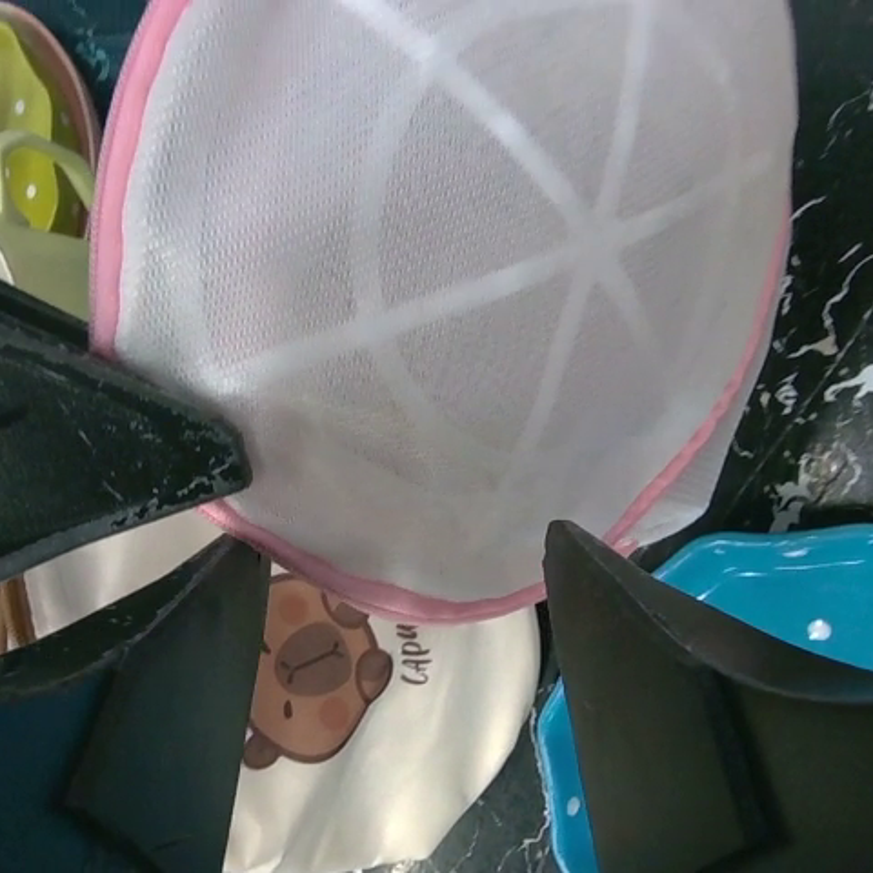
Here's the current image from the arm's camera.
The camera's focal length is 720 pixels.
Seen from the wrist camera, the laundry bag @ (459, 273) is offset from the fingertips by 1.0cm to the right.
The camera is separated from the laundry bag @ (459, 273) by 12.6cm.
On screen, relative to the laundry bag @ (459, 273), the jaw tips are lower.
